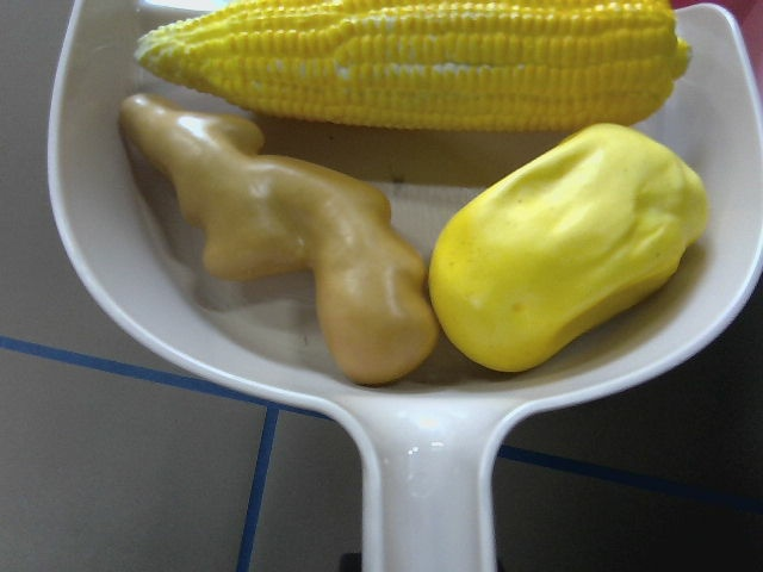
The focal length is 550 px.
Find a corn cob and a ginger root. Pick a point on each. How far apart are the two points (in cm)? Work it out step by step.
Corn cob: at (513, 64), depth ≈ 16.6 cm
Ginger root: at (274, 215), depth ≈ 16.7 cm
Gap across the image ≈ 8.5 cm
Depth gap = 16.7 - 16.6 = 0.1 cm
Total distance = √(gap across the image² + depth gap²) = √(8.5² + 0.1²) = 8.5 cm
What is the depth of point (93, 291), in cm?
14.6
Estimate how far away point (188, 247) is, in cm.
19.3
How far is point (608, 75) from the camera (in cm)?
17.2
